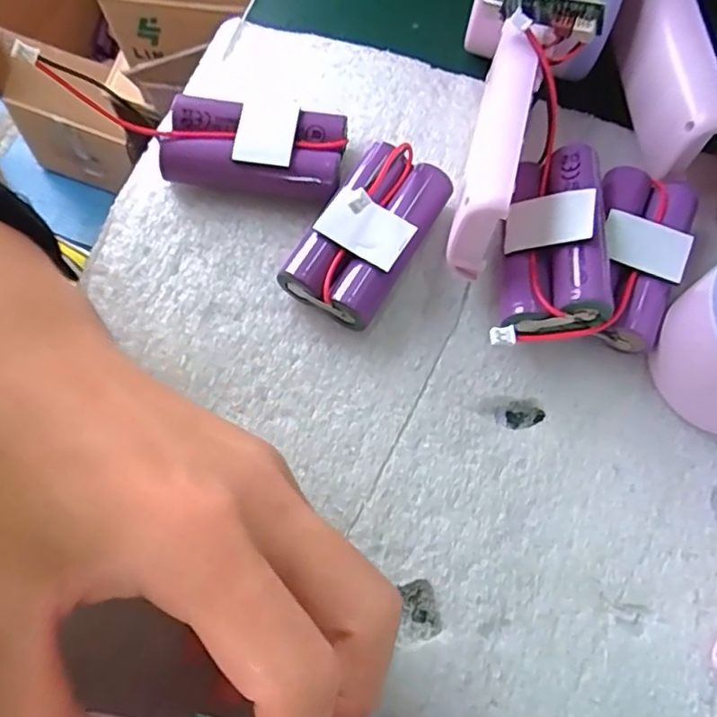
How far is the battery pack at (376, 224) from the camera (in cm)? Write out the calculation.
Edge pixels: (410, 145), (305, 303)
Physical size: about 6.8 cm
Apparent size = sqrt((410 - 305)^2 + (303 - 145)^2) = 190 px
Focal length: about 610 px
Depth = focal length * physical size / apparent size = 610 * 6.8 / 190 = 21.8 cm
